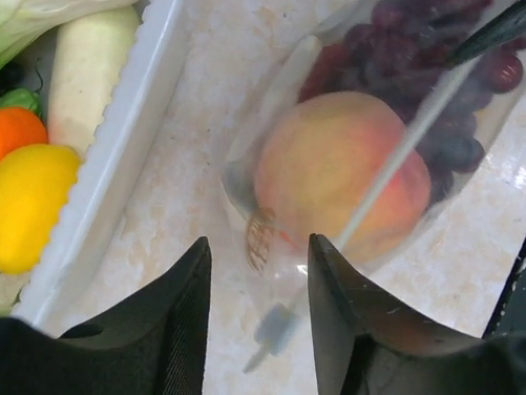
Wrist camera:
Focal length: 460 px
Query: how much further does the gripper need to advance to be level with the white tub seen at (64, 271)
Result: Around 37mm
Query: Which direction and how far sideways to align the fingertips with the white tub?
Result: 104mm to the left
